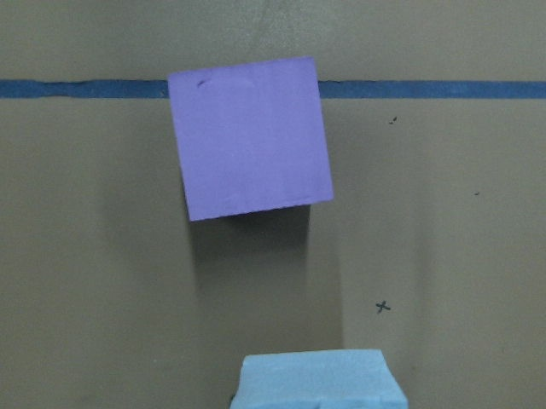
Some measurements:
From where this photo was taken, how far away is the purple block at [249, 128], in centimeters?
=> About 15.8 cm from the camera.
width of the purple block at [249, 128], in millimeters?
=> Approximately 59 mm.
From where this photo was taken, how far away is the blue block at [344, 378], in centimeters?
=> Its depth is about 14.4 cm.
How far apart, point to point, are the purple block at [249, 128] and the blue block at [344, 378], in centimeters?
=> It's about 10.2 cm.
